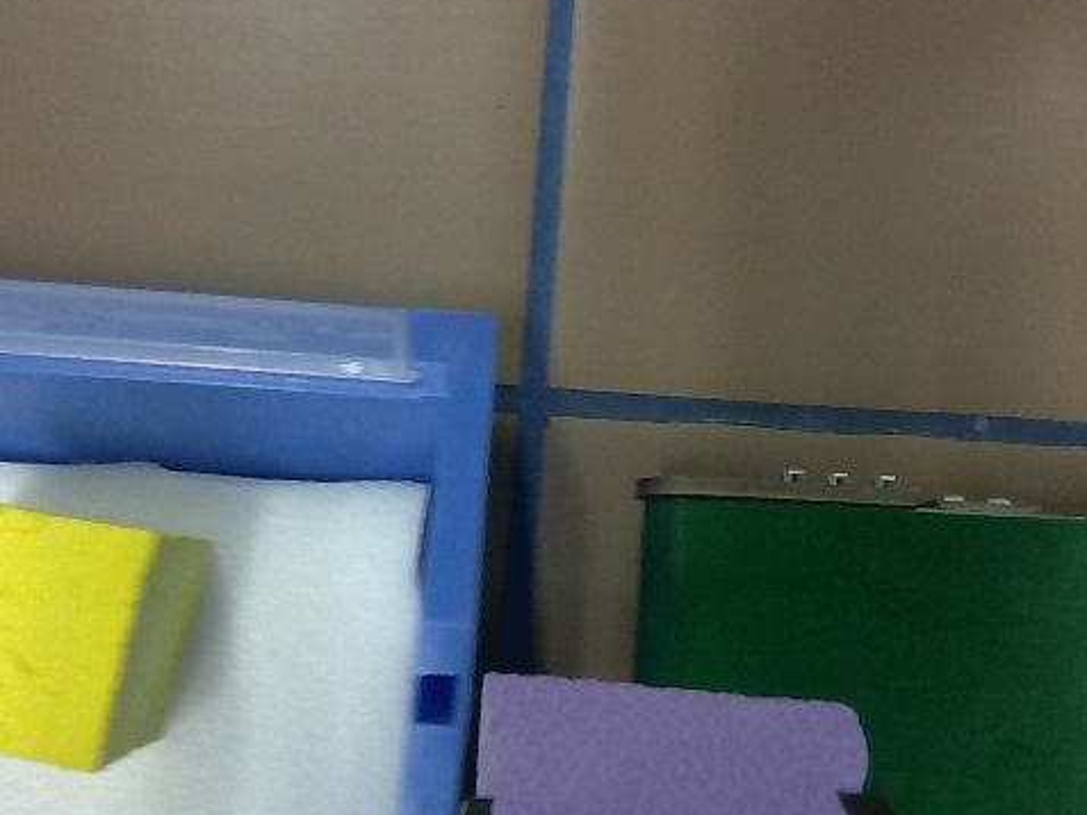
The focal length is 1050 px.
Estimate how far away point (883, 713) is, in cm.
29.6
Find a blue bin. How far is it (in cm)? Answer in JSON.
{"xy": [251, 413], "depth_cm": 30.3}
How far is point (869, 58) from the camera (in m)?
0.400
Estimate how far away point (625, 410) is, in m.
0.372
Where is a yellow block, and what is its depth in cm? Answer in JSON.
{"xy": [28, 634], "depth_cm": 25.2}
